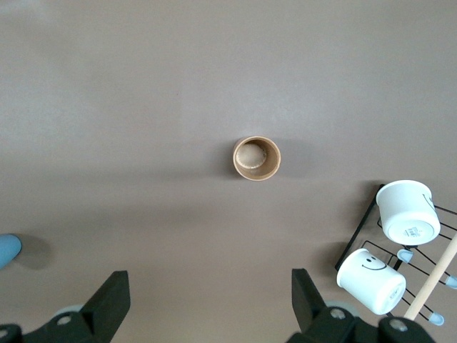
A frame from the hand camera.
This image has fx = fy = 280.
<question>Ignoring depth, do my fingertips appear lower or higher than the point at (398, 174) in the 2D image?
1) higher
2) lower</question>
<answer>2</answer>
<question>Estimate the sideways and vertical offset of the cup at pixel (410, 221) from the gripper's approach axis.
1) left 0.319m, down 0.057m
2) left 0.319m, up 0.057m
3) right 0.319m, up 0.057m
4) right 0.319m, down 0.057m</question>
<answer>4</answer>
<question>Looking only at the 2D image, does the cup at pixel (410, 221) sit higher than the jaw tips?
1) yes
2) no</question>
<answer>1</answer>
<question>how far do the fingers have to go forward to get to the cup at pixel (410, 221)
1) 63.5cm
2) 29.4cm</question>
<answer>2</answer>
